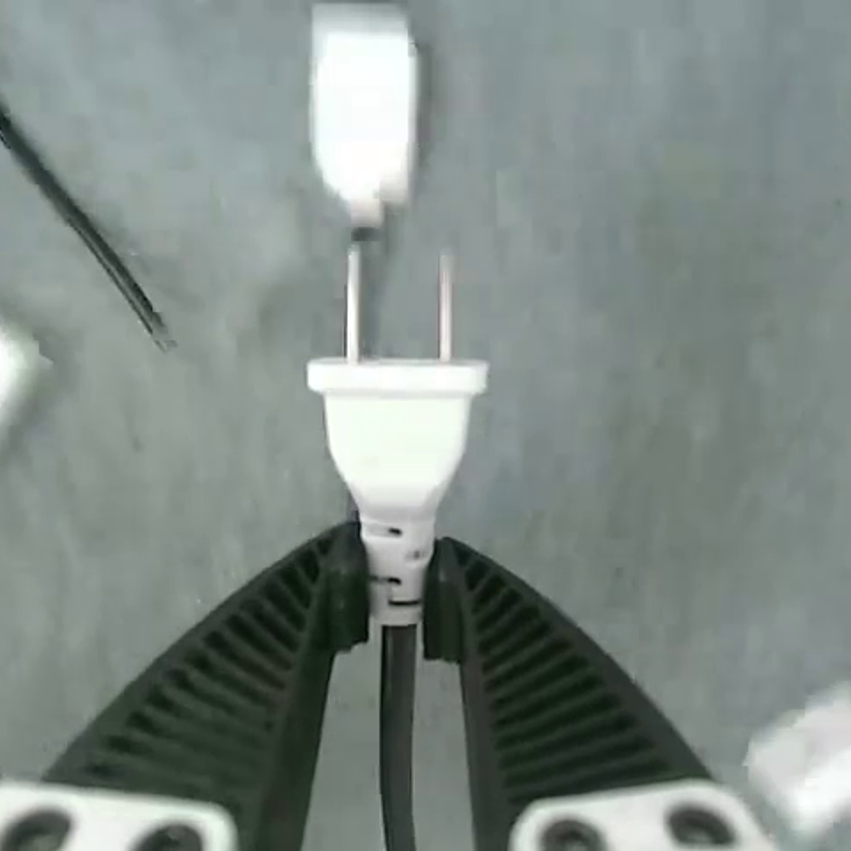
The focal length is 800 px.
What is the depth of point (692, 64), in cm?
27.9
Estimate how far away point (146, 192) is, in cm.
25.4
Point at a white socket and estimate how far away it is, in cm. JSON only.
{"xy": [362, 98], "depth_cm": 24.5}
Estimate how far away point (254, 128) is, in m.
0.257
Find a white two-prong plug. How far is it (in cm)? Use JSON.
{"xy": [396, 422], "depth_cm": 11.3}
